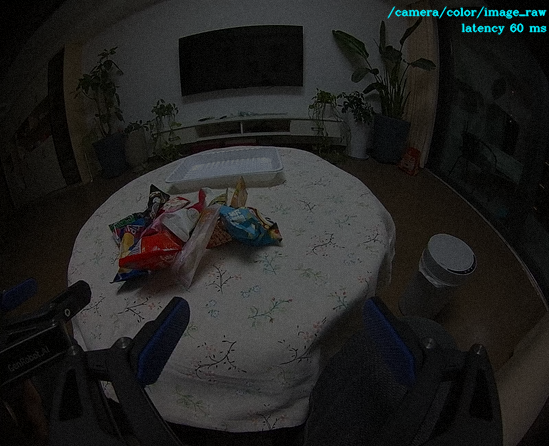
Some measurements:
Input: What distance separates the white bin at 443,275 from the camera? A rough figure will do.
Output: 47 centimetres.
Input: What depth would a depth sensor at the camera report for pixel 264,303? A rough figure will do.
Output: 22 centimetres.
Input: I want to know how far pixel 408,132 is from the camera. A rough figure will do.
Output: 187 centimetres.
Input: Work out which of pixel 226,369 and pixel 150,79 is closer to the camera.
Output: Pixel 226,369.
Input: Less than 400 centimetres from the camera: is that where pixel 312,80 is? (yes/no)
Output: Yes.
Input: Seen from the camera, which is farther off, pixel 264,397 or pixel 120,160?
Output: Pixel 120,160.
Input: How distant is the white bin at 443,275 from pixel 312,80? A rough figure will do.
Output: 219 centimetres.
